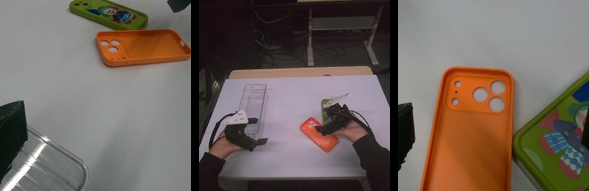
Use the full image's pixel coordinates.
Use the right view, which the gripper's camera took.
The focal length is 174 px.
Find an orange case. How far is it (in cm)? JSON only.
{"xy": [471, 131], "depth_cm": 16.9}
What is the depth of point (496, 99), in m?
0.184
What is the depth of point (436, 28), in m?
0.228
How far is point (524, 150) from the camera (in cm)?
15.3
